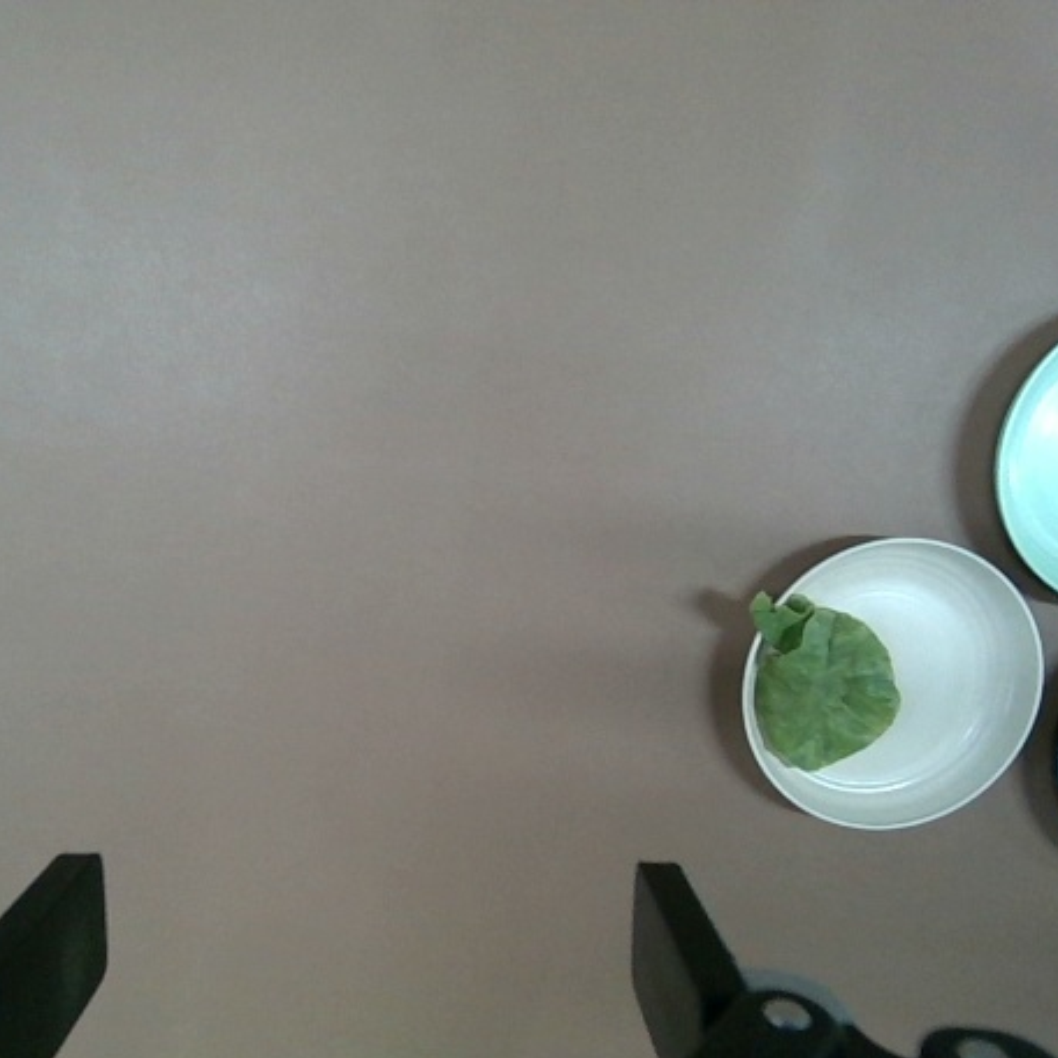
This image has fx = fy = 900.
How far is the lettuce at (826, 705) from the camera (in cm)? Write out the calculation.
True size: about 10.4 cm
Edges: (822, 608), (829, 763)
Size in the image = sqrt((829 - 822)^2 + (763 - 608)^2) = 155 px
Depth = focal length * true size / size in the image = 900 * 10.4 / 155 = 60.4 cm
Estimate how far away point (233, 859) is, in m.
0.62
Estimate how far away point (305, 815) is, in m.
0.62
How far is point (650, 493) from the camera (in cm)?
58.2
